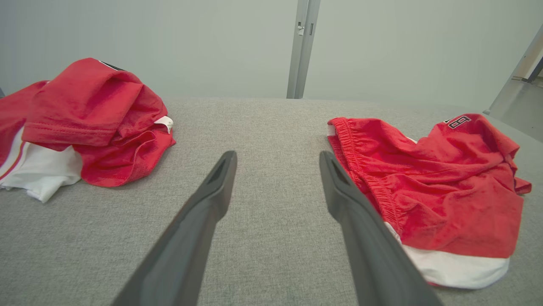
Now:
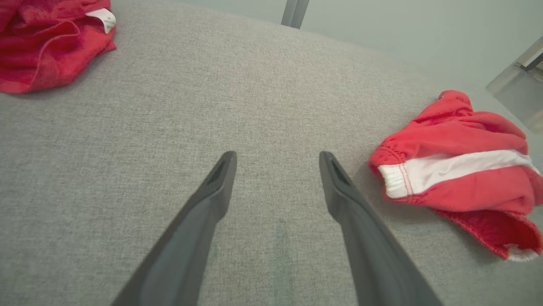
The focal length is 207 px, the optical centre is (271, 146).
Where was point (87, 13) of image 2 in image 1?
[155, 122]
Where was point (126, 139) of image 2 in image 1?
hidden
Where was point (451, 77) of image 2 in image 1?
[448, 110]
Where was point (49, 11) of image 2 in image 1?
[133, 125]
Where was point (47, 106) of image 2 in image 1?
[137, 192]
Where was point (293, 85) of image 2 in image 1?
[310, 146]
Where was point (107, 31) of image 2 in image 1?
[169, 132]
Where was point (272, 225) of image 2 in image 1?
[319, 264]
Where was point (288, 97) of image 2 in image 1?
[308, 157]
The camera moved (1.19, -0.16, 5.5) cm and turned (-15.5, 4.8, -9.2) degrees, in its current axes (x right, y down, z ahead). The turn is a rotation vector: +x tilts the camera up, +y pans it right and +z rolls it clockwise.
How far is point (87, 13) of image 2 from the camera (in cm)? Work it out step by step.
Same point in image 1: (155, 122)
Lens distortion: too large to triangulate
Estimated depth ≈ 19.2 cm
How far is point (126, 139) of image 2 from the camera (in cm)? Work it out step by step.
Same point in image 1: hidden, so can't triangulate
Estimated depth ≈ 15.4 cm
